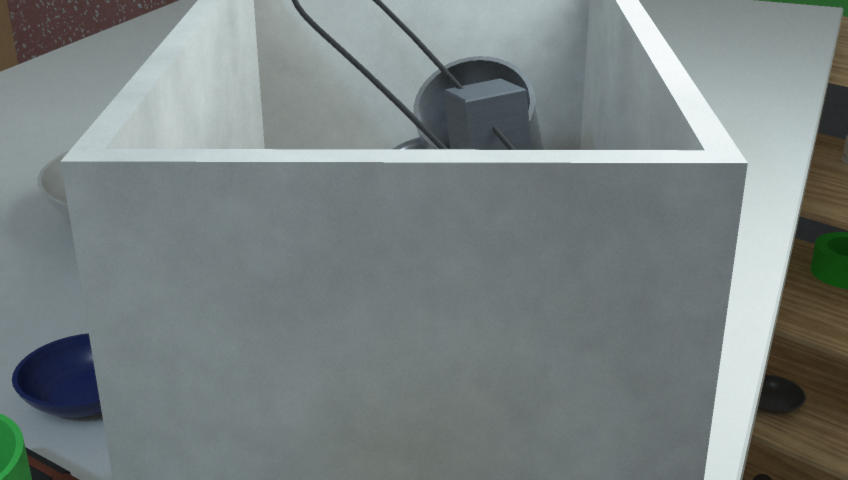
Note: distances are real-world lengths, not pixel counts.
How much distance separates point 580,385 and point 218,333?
152 millimetres

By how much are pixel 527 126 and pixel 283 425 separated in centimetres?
22.5

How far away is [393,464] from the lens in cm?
47.0

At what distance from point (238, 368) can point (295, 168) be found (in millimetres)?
95

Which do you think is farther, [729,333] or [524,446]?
[729,333]

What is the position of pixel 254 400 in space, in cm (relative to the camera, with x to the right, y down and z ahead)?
(-7.2, 6.8, 45.6)

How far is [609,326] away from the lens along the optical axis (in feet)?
1.434

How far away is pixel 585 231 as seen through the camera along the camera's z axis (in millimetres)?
418

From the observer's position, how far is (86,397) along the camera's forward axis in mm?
646

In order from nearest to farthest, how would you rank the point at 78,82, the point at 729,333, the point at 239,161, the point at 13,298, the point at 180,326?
the point at 239,161
the point at 180,326
the point at 729,333
the point at 13,298
the point at 78,82

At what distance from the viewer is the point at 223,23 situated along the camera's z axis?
0.647 metres

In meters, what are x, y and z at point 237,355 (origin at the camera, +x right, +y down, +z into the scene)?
(-0.077, 0.048, 0.446)

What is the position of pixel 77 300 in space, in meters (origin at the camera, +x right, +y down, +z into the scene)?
(-0.245, 0.043, 0.761)

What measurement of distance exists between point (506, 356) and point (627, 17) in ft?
0.798

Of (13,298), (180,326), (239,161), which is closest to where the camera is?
(239,161)

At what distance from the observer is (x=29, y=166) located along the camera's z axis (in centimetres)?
98.6

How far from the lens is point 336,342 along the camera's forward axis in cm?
44.3

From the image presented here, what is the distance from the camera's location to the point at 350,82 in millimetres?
775

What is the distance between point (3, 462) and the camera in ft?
1.567

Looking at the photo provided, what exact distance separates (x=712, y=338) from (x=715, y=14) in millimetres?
1122

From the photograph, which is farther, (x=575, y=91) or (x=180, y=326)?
(x=575, y=91)

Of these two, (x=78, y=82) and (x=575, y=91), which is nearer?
(x=575, y=91)

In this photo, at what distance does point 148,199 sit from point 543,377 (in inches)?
6.91
